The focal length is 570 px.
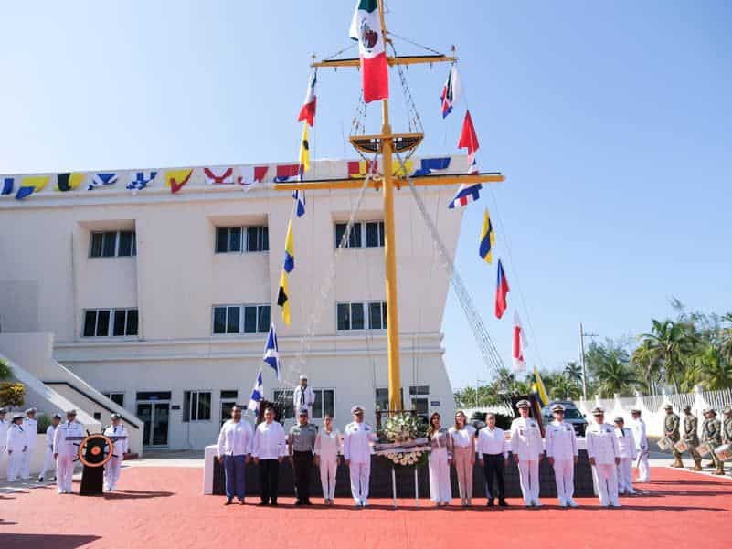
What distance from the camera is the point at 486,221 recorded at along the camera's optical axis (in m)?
15.2

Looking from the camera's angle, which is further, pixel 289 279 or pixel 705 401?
pixel 289 279

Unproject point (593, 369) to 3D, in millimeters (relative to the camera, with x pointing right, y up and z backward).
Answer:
(23891, -9984, -60083)

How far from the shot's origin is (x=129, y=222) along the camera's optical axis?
87.8 ft

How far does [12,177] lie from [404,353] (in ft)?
67.2

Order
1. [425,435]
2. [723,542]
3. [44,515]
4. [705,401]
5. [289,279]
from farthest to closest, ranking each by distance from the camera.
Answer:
[289,279]
[705,401]
[425,435]
[44,515]
[723,542]

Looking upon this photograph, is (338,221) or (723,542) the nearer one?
(723,542)

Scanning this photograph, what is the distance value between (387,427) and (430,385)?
47.4 feet

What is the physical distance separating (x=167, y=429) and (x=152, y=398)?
1.59m

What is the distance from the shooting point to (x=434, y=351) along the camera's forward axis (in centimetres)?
2506

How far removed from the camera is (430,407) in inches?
974

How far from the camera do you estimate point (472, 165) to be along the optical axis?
1475cm

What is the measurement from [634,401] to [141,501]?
96.7 feet

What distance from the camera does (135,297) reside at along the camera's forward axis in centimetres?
2682

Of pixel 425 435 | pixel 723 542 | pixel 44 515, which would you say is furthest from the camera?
pixel 425 435

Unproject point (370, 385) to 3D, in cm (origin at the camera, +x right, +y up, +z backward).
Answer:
(19, -489, -2504)

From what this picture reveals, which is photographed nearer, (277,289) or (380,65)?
(380,65)

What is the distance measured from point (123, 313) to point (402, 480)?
2030 cm

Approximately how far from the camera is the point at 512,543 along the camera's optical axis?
276 inches

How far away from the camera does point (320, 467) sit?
1027 cm

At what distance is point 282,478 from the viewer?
1135 centimetres

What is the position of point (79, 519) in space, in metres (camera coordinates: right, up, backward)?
(-4.38, -3.75, -8.57)

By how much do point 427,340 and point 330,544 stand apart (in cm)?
1854
